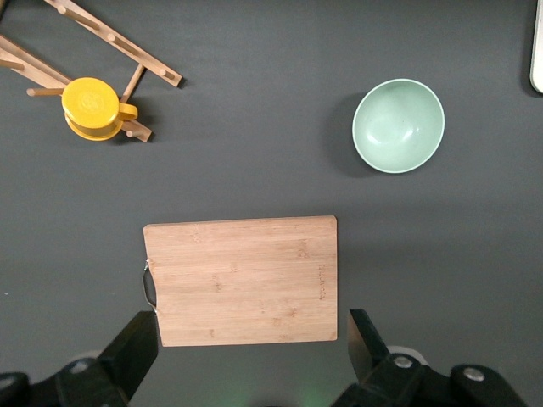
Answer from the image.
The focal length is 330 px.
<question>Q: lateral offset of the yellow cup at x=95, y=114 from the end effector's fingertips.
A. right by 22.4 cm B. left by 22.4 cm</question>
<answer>B.</answer>
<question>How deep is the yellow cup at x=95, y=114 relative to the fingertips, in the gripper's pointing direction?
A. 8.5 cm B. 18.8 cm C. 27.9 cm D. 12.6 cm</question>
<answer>C.</answer>
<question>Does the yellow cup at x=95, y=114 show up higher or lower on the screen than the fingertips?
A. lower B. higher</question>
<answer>B.</answer>
